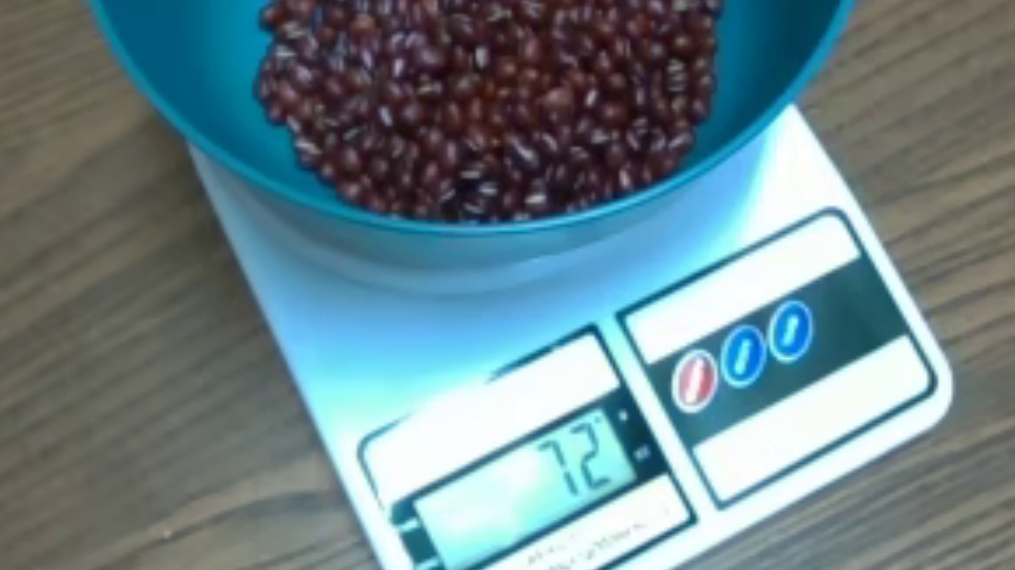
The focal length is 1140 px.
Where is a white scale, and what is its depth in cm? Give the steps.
Position in the image: (582, 417)
Endpoints: (317, 425), (831, 168)
Apparent span = sqrt((831 - 317)^2 + (425 - 168)^2) = 575 px
Real span: about 15.1 cm
Depth = focal length * real span / apparent span = 1140 * 15.1 / 575 = 29.9 cm
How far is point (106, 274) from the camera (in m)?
0.32
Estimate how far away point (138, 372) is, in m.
0.31
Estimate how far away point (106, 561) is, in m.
0.29
